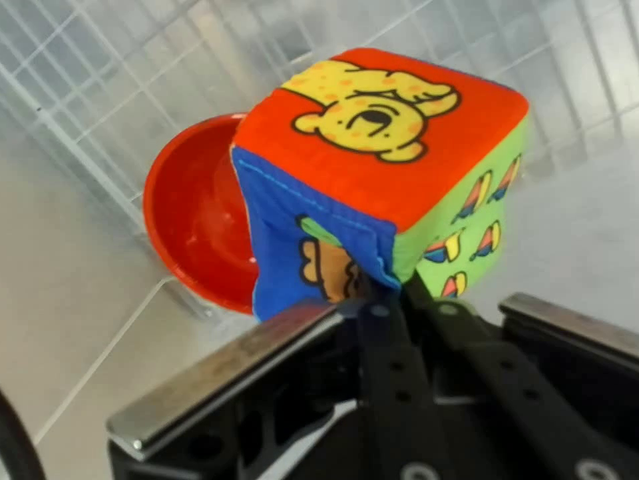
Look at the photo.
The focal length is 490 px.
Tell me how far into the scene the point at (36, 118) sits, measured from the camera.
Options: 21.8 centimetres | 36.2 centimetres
36.2 centimetres
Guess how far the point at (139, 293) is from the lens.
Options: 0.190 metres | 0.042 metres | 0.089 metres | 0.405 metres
0.405 metres
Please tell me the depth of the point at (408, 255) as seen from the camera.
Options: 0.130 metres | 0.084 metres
0.130 metres
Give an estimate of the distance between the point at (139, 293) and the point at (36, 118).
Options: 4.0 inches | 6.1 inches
6.1 inches
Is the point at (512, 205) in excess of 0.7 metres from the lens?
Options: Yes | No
No
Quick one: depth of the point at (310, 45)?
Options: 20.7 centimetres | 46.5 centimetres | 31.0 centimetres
31.0 centimetres
